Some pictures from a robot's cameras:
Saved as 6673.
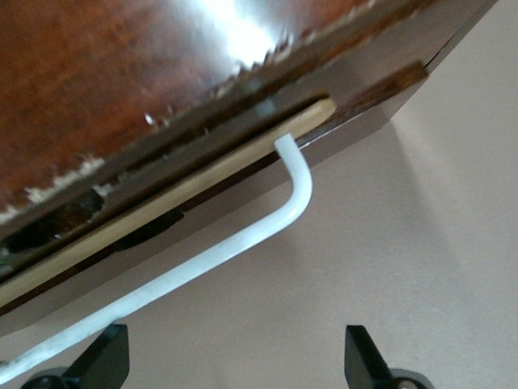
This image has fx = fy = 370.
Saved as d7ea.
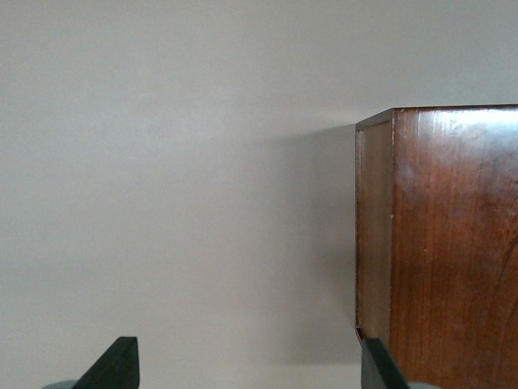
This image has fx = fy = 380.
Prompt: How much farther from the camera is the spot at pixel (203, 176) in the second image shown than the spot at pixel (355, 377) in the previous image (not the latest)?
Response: 49.3 centimeters.

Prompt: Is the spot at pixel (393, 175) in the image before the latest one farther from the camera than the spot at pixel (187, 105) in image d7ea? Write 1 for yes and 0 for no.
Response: 0

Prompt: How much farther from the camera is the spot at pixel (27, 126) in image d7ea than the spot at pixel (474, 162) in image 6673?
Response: 35.3 centimeters.

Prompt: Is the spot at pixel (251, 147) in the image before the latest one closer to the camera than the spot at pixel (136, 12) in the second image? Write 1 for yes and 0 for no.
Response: 1

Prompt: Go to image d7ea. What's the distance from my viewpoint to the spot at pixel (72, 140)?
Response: ~63.3 centimeters.

